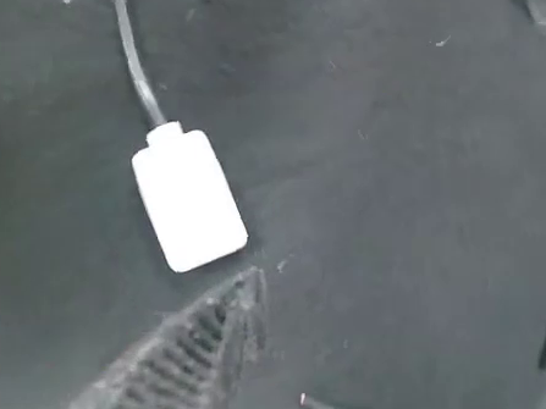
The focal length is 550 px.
Less than 50 centimeters from the camera: is that where the spot at (93, 227) is? Write 1 for yes and 0 for no.
Answer: 1
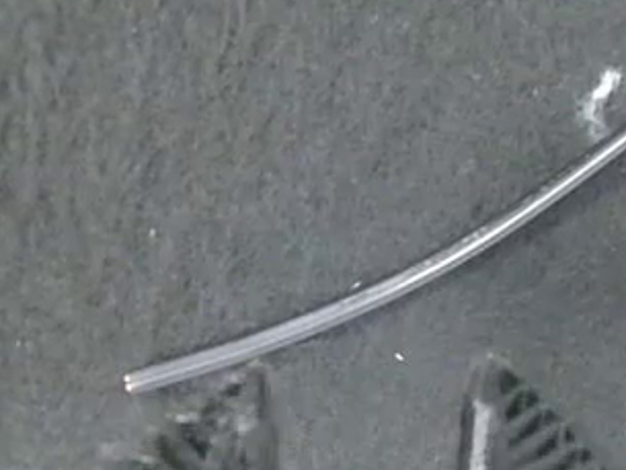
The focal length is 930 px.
Less than 40 centimeters from the camera: is that where the spot at (395, 181) is? Write 1 for yes and 0 for no.
Answer: 1
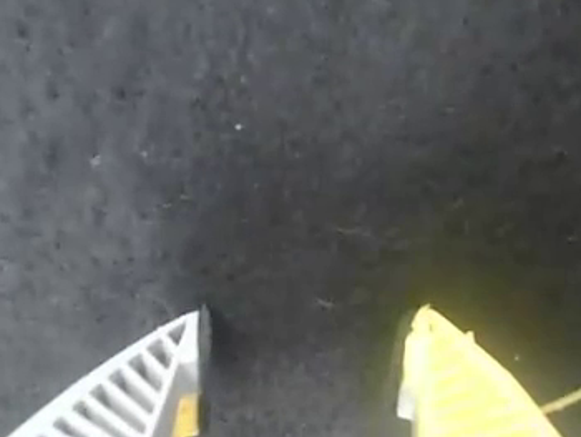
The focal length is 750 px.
Less than 6 centimeters from the camera: is that where the spot at (32, 32) is? Write 1 for yes and 0 for no.
Answer: 0
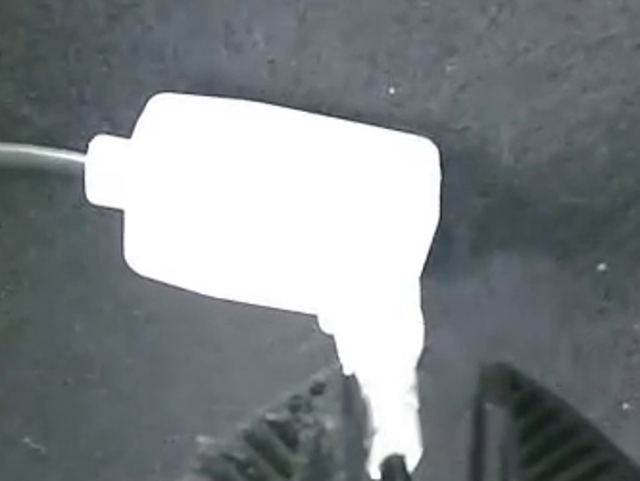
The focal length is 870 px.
Less than 6 centimeters from the camera: is that where the spot at (348, 347) is? Write 1 for yes and 0 for no.
Answer: 0
